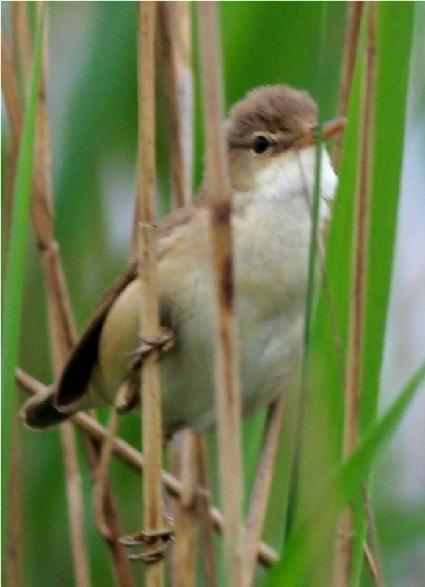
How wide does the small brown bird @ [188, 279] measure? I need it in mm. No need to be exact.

~36 millimetres

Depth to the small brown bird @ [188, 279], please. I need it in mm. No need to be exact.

~334 millimetres

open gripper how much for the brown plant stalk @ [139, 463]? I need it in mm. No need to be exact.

~4 millimetres

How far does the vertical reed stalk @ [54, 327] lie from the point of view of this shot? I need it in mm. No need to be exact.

~364 millimetres

